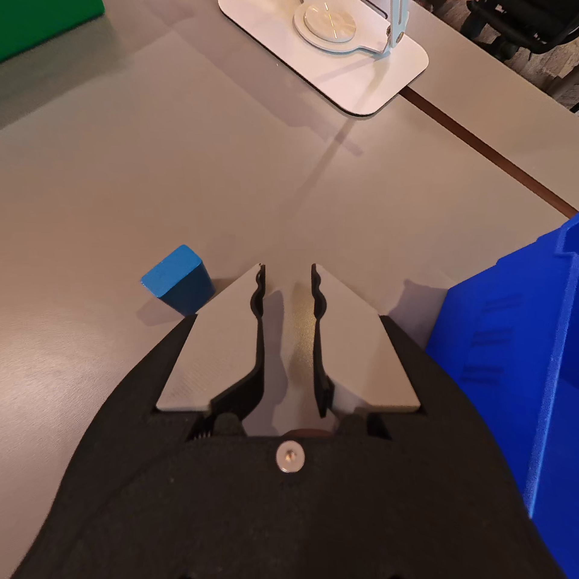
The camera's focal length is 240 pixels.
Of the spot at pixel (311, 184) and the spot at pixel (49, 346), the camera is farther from the spot at pixel (311, 184).
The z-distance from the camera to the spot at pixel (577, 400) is 8 in.
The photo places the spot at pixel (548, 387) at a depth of 4 in.
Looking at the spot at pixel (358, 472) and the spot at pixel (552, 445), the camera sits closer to the spot at pixel (358, 472).
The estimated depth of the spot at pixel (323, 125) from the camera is 10 in.
